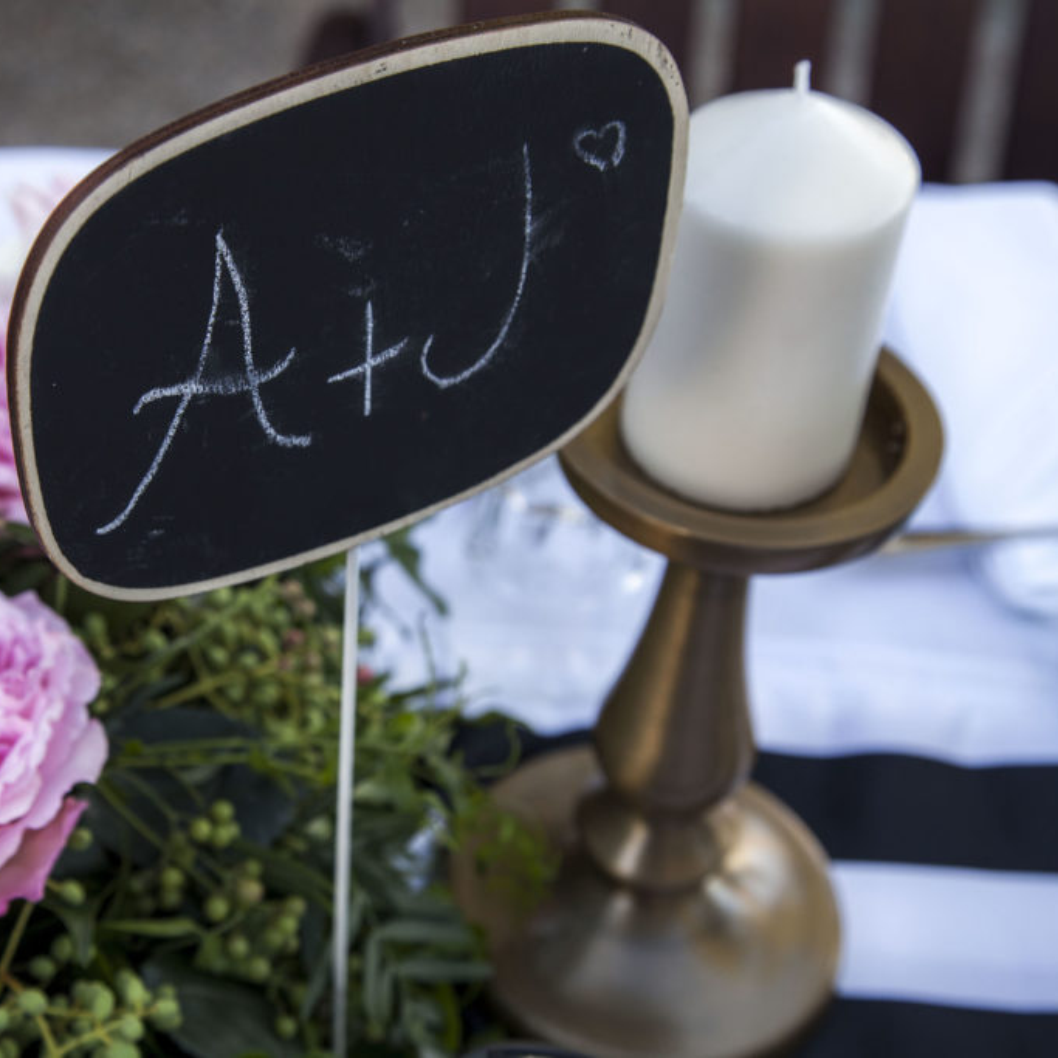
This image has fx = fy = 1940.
Tell me the distance between the camera and the chalk writing at <352, 250>. (in cm) No need to be exact. Digits only. 37
How far is the candlestick stem at <674, 738> beyond the chalkboard sign at <343, 302> as seen from the camera (cm)? No need to be exact. Digits only. 15
The white pillar candle at <770, 296> vs the letter a in chalk at <212, 384>, which is nearer the lens? letter a in chalk
Tell me the distance from the viewpoint to the point at <290, 448>. (in cm) No need to be exact. Digits only. 39
how far away is the chalk writing at <352, 250> from the white pillar candle at <770, 296>
(in cm) No need to be exact. Digits only. 12
